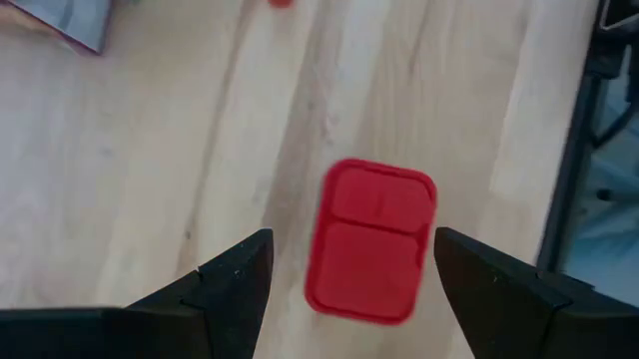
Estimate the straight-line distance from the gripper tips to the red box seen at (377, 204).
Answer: 2.3 cm
